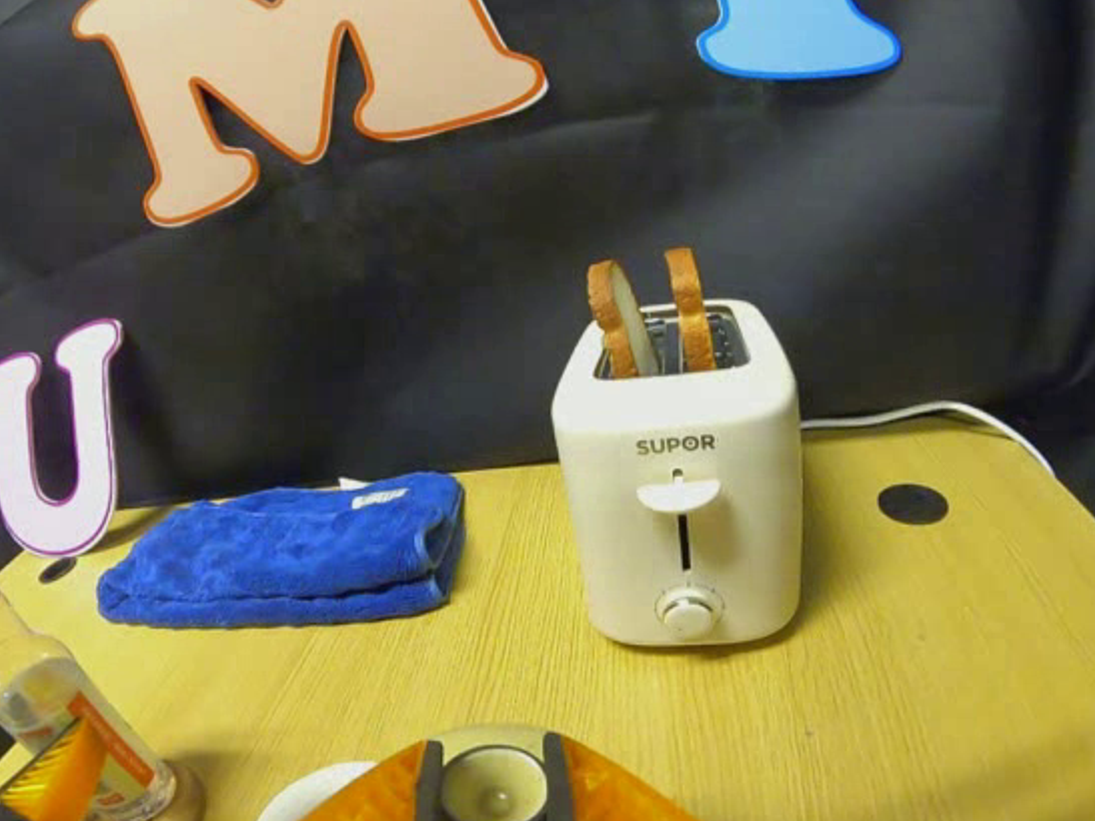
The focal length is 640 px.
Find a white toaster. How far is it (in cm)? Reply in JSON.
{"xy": [675, 439], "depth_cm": 27.8}
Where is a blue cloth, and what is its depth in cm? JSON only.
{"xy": [293, 555], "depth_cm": 51.7}
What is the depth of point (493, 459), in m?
0.65
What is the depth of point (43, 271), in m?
0.58
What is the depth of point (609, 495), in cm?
30.5
